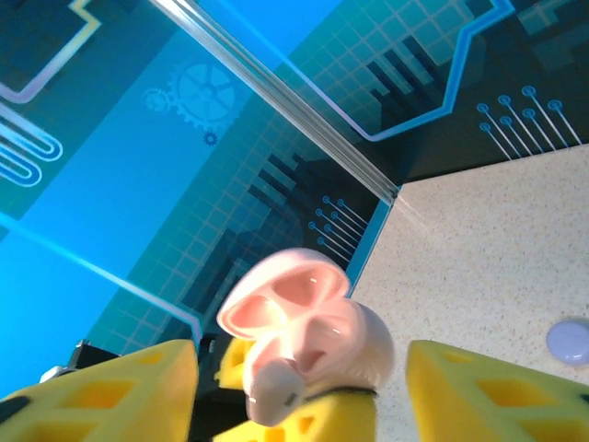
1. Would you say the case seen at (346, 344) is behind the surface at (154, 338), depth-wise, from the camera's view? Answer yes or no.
no
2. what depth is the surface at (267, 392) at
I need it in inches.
approx. 4 inches
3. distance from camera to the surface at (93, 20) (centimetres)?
approx. 65 centimetres
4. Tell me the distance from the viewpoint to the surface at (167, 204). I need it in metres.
approx. 0.69 metres
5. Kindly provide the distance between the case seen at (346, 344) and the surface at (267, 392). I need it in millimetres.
approx. 25 millimetres
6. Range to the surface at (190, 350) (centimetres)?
approx. 9 centimetres
